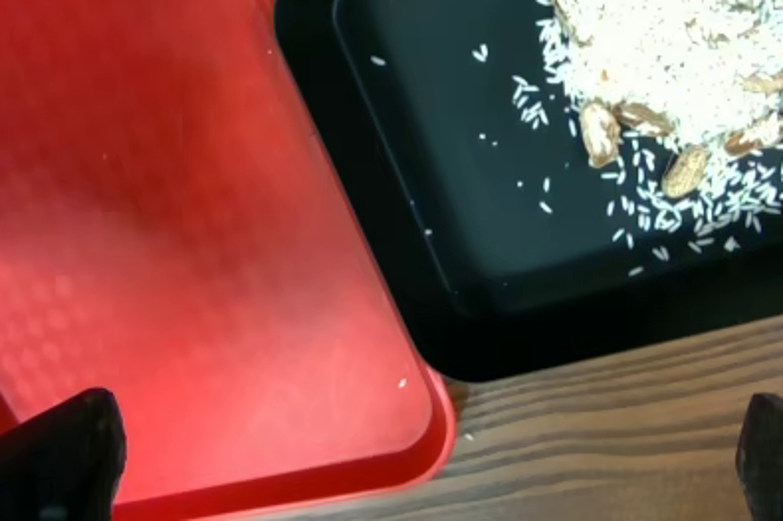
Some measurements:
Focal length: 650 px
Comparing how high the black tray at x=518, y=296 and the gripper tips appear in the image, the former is higher.
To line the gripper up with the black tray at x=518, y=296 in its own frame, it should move 4.0 centimetres right and 10.0 centimetres down.
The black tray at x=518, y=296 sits 21.0 centimetres from the gripper's fingertips.
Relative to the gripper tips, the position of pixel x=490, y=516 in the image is lower.
